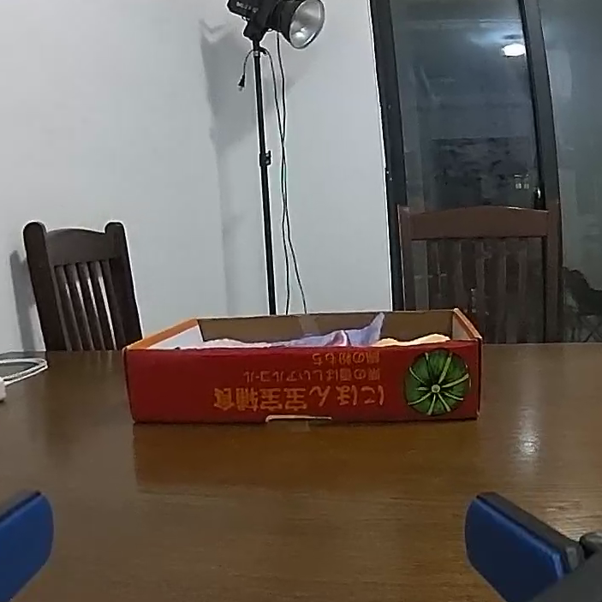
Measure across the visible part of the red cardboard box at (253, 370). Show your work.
Physical size: about 31.8 cm
Edges: (126, 375), (480, 363)
Apparent size = sqrt((480 - 126)^2 + (375 - 363)^2) = 354 px
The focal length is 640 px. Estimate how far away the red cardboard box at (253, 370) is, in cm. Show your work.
Depth = focal length * physical size / apparent size = 640 * 31.8 / 354 = 57.5 cm
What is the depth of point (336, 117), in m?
2.09
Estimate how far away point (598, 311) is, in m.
2.10
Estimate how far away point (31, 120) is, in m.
1.16
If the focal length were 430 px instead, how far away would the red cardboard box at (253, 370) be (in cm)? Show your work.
Depth = focal length * physical size / apparent size = 430 * 31.8 / 354 = 38.6 cm
